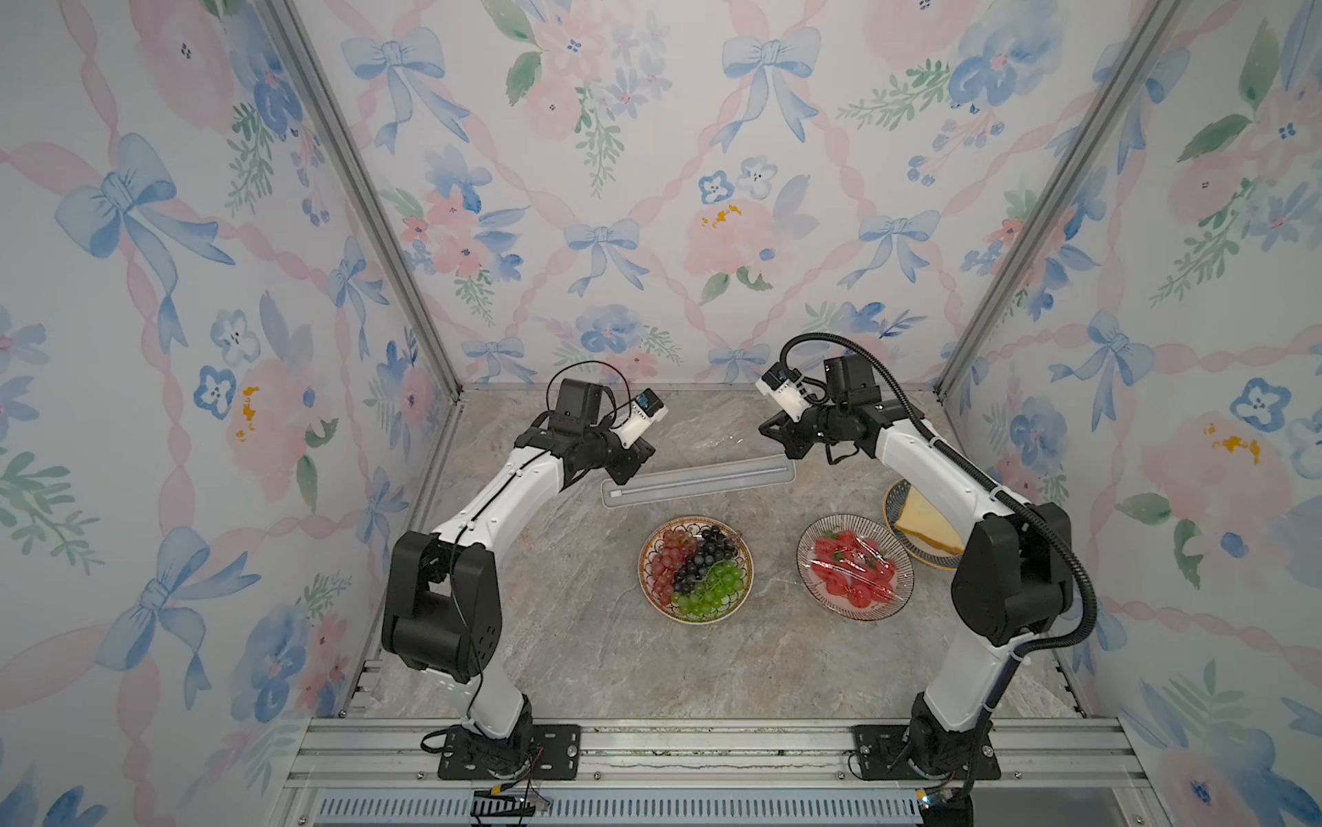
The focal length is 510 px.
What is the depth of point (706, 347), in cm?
118.7
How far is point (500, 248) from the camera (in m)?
1.00
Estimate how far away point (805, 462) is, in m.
1.10
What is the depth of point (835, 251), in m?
1.01
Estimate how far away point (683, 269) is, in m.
1.04
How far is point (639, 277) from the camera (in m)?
1.05
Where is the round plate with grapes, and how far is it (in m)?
(690, 564), 0.904 m
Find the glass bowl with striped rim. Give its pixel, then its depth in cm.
(856, 550), 95.4 cm
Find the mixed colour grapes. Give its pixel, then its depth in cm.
(690, 564), 90.2 cm
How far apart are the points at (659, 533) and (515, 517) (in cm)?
44.2
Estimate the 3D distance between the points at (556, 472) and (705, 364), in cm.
67.9
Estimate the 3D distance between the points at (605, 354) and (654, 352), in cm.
11.5
